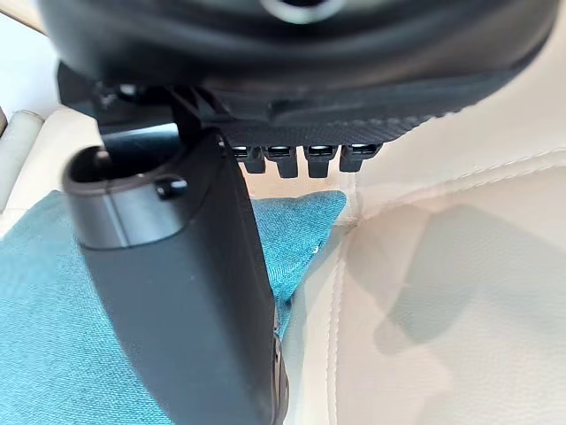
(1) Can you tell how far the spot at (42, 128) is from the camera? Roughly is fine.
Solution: 49 cm
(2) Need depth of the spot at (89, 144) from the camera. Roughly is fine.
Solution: 45 cm
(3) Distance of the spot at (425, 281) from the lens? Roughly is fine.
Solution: 16 cm
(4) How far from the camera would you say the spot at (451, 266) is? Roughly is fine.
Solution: 16 cm
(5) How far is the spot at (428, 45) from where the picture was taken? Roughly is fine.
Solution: 4 cm
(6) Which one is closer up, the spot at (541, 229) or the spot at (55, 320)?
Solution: the spot at (541, 229)
